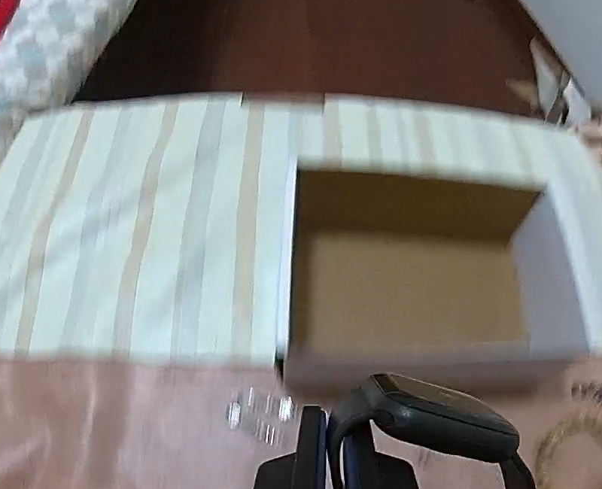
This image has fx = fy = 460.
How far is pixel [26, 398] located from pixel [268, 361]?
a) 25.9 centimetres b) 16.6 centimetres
b
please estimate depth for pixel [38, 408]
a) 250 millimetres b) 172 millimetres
a
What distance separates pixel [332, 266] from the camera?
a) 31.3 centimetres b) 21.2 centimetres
a
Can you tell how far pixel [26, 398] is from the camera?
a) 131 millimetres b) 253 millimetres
b
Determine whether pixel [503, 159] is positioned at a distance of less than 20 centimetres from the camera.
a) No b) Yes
a
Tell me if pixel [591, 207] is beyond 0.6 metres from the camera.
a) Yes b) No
b
